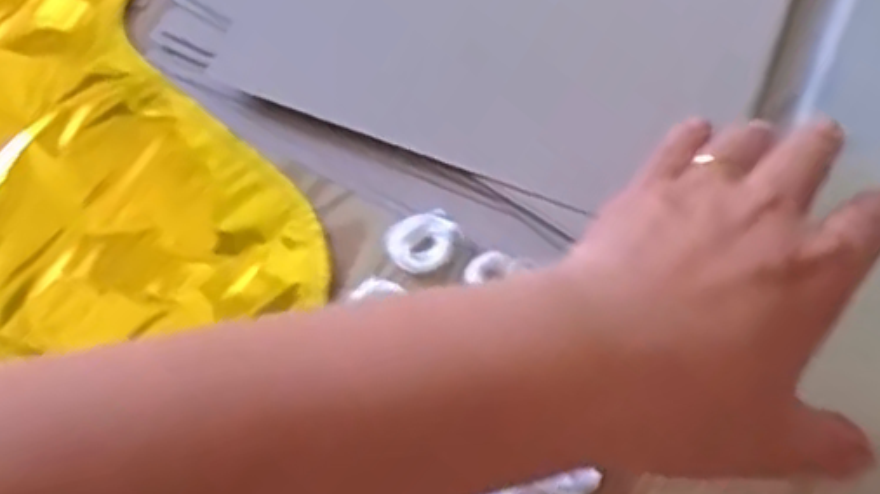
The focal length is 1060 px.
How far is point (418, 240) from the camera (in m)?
0.371
